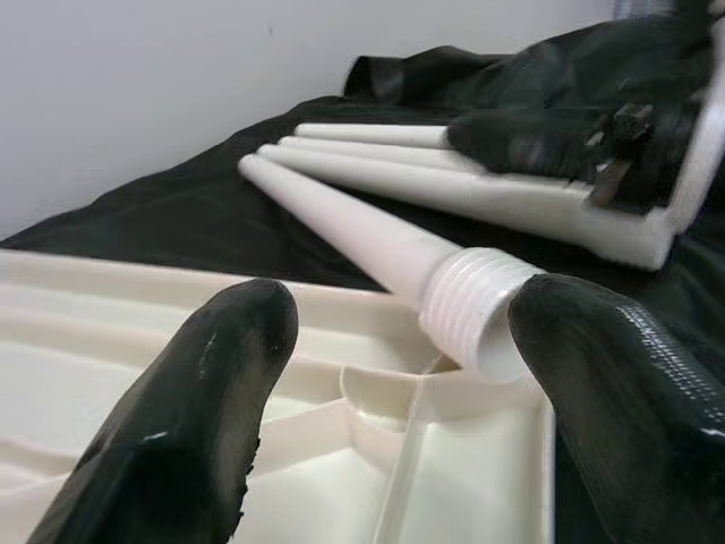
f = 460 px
30 cm: is the spot at column 489, row 415 farther than that from the camera? (yes/no) no
Can you tell how far the spot at column 421, row 305 is from the camera, in centimeters? Number only. 20.1
Depth of the spot at column 411, row 389 from the viewer, in centimeters? Number only. 20.8
